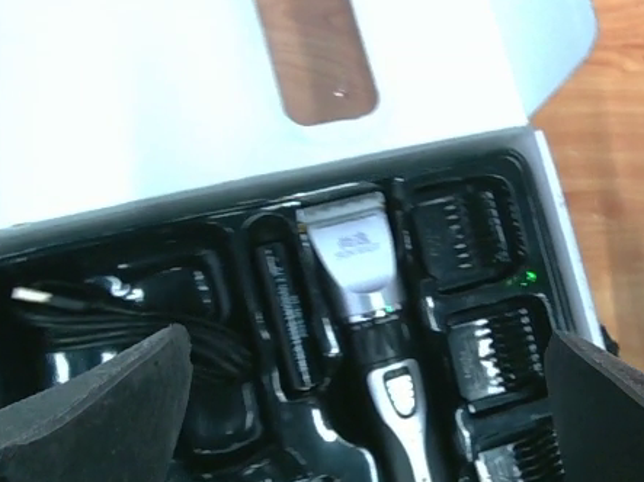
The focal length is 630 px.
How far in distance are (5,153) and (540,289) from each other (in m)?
0.24

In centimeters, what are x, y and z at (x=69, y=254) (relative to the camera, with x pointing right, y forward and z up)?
(-10.6, 27.3, -0.6)

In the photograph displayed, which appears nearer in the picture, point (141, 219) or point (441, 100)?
point (141, 219)

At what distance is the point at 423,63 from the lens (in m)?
0.29

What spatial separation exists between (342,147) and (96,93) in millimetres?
102

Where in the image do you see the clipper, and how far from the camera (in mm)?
[387,354], 282 mm

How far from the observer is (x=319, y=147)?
0.907ft

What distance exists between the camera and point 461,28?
0.30 metres

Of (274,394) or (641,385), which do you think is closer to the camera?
(641,385)

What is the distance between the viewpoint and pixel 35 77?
0.26 metres

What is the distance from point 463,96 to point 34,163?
0.19m

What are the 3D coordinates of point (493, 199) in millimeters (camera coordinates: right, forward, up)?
(84, 302, 20)

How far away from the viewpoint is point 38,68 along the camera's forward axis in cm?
25.9

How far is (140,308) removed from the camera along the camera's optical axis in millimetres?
287

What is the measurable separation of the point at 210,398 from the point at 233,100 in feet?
0.41

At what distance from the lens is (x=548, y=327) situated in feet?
0.97

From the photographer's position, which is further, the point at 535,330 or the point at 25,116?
the point at 535,330

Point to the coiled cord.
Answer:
(109, 317)

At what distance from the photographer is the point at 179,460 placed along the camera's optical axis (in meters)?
0.26
